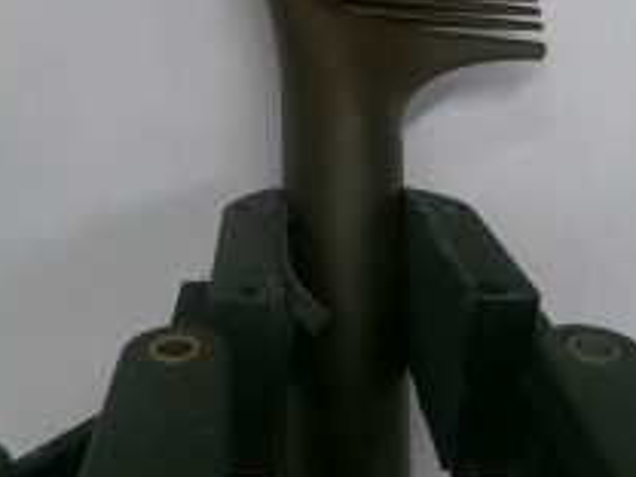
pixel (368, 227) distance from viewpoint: 87 millimeters
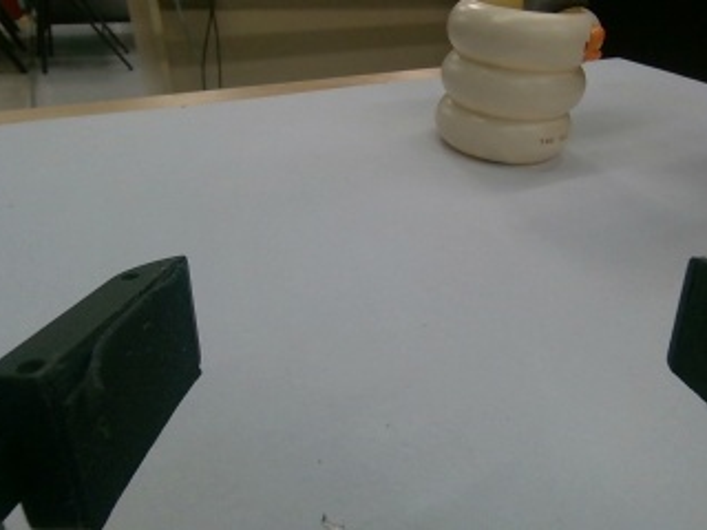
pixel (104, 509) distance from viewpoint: 66 millimeters
